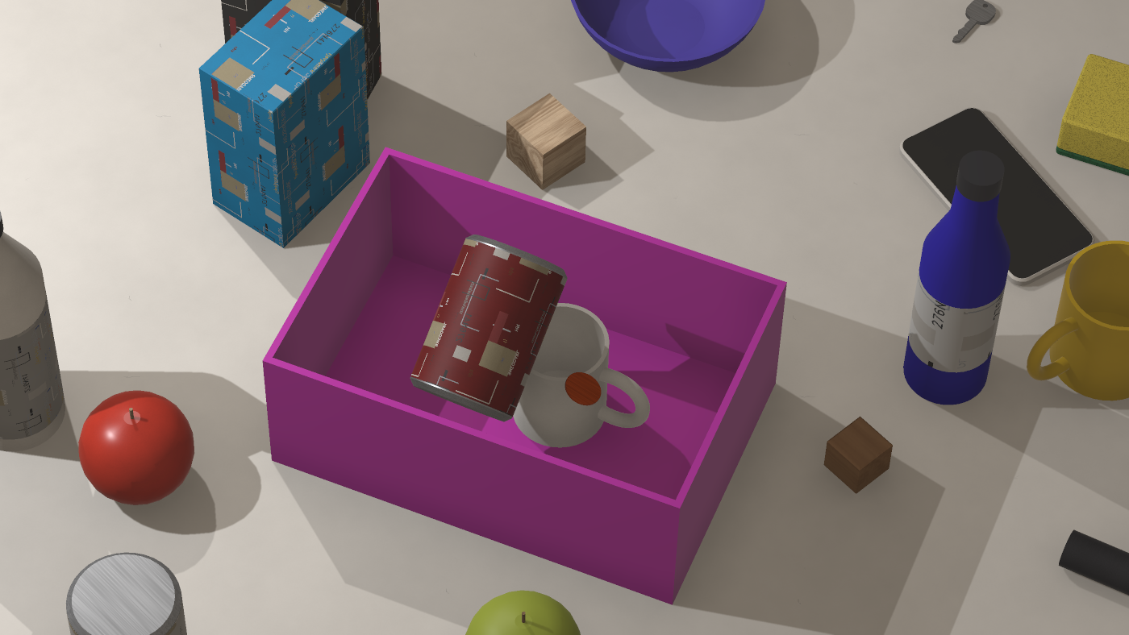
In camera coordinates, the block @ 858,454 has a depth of 2.41 meters.
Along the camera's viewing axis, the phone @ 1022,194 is 2.58 meters out.
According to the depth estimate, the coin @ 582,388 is 2.38 meters from the camera.
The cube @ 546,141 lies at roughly 2.56 meters from the camera.
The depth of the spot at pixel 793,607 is 2.38 meters.
